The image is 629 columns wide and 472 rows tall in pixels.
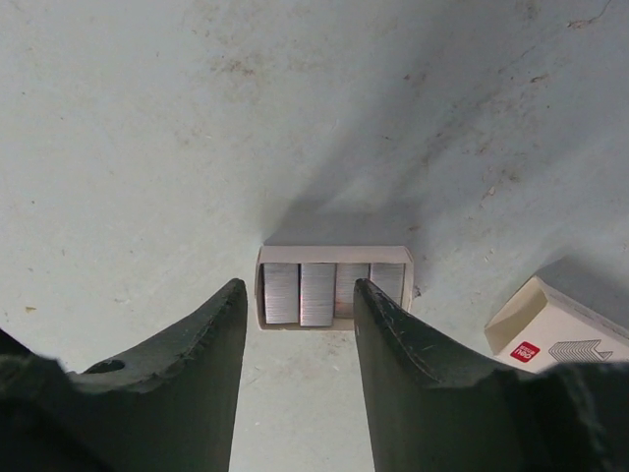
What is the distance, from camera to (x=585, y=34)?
13.2 cm

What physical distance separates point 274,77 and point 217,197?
46 mm

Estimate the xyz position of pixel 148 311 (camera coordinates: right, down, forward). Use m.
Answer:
(-0.068, 0.031, 0.170)

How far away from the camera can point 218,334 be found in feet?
0.327

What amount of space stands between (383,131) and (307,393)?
120mm

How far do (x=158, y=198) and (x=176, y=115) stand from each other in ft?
0.100

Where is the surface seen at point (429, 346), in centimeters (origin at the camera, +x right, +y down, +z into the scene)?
(2.3, 2.2, 8.6)

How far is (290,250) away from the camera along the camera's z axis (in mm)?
156

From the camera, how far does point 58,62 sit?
5.12 inches

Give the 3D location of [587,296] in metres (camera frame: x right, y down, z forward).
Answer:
(0.109, 0.024, 0.172)

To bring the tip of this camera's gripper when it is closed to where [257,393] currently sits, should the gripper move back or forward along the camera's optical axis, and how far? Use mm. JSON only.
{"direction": "forward", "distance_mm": 41}

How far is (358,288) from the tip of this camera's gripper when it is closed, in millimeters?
28

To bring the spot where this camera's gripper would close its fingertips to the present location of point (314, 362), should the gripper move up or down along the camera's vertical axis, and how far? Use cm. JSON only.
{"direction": "down", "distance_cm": 3.6}

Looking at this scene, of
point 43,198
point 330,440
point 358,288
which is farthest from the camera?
point 330,440

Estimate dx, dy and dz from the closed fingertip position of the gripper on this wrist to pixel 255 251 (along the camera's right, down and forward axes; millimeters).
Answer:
(-17, -12, 11)

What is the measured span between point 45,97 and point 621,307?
0.229 m

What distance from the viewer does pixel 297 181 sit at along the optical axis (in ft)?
0.489

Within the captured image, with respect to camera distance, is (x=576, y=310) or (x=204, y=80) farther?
(x=576, y=310)

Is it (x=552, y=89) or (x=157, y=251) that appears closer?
(x=552, y=89)

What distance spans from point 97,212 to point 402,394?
127 mm

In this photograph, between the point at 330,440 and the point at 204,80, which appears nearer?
the point at 204,80

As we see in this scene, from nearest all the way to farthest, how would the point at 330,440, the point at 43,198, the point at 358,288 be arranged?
the point at 358,288 → the point at 43,198 → the point at 330,440

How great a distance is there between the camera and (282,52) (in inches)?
5.17

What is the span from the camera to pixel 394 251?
0.519ft

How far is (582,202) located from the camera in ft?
0.508

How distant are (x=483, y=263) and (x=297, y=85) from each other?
0.096 m

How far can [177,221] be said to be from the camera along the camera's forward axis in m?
0.154
